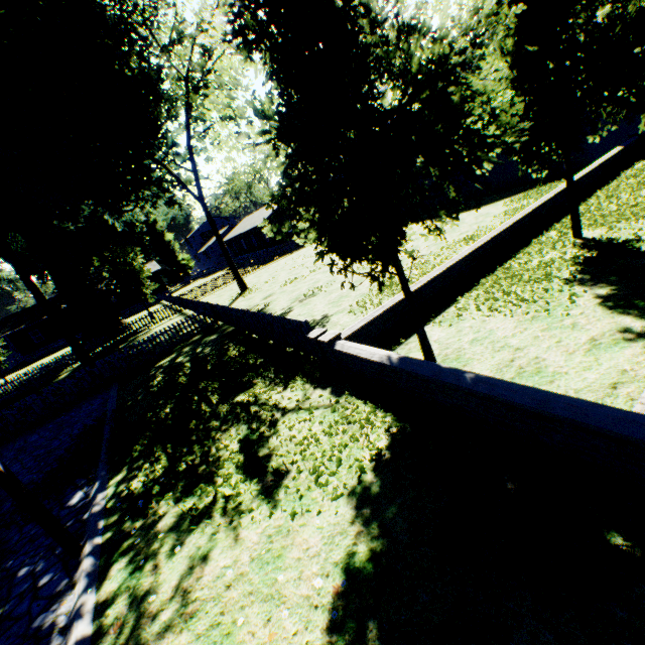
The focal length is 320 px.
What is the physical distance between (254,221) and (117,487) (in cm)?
4408

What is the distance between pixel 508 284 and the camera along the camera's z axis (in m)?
8.56

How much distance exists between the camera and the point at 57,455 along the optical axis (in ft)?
34.1

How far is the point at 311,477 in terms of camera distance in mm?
5285

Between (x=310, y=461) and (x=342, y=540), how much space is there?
1.62m

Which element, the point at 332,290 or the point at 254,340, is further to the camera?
the point at 332,290

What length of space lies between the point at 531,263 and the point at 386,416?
6966mm

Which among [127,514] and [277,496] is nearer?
[277,496]

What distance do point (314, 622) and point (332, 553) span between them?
69 cm

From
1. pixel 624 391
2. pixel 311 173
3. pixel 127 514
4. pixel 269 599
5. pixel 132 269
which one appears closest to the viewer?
pixel 269 599

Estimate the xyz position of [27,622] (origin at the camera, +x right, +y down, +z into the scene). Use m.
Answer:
(-4.47, 4.55, 4.89)

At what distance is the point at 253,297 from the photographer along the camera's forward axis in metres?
21.9

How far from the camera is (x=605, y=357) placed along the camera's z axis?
514 centimetres

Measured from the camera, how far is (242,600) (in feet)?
12.9

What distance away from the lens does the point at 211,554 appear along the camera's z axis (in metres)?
4.70

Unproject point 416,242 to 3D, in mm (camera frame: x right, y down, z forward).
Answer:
(5164, -4390, 17672)

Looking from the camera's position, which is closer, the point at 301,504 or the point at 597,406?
the point at 597,406

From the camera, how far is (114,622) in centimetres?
434

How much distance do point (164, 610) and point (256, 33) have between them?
26.3 feet

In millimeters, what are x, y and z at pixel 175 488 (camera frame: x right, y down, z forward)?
(-2915, 3295, 6410)

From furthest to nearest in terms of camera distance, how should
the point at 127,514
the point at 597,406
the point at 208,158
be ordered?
the point at 208,158 > the point at 127,514 > the point at 597,406

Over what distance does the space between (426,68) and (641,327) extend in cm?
543

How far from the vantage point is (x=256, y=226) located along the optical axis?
4231 centimetres
